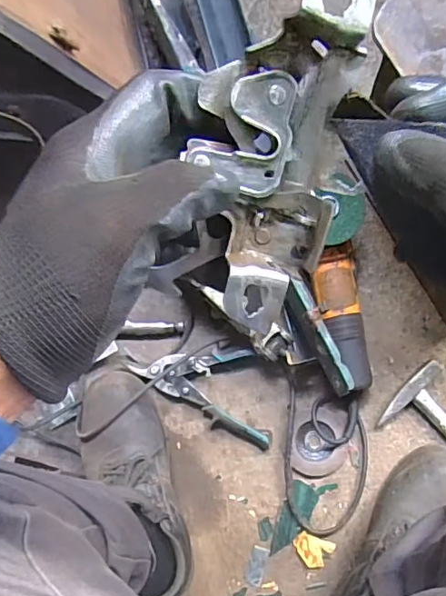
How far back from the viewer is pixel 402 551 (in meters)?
0.50

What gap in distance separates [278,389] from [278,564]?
24.0 centimetres

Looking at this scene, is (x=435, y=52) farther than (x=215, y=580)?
No

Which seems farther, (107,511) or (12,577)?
(107,511)

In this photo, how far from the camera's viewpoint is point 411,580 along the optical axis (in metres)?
0.45

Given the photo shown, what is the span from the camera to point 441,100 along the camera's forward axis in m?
0.21

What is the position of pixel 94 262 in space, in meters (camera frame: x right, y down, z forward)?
(-0.047, -0.013, 0.190)

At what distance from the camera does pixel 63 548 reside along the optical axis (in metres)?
0.35

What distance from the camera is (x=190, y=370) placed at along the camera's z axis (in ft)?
2.33

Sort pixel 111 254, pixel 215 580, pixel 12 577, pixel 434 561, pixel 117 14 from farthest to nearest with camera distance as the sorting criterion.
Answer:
pixel 117 14 → pixel 215 580 → pixel 434 561 → pixel 12 577 → pixel 111 254

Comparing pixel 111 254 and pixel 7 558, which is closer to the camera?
pixel 111 254

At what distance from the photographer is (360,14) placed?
0.21 m

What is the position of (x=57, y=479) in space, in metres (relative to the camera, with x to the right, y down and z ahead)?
(-0.144, 0.159, 0.437)

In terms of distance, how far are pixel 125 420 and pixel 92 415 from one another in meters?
0.05

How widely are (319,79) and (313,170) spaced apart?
0.04m

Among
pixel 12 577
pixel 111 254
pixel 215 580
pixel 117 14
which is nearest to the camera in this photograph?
pixel 111 254

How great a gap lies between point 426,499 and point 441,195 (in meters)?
0.53

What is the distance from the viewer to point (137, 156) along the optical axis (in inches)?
9.02

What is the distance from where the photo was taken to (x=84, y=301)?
7.56 inches

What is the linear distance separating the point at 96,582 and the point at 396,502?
41.2 centimetres

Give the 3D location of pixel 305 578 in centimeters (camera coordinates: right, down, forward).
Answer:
(11.2, 38.1, 65.7)

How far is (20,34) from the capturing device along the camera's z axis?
22.50 inches

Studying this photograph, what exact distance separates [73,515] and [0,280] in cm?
29.9
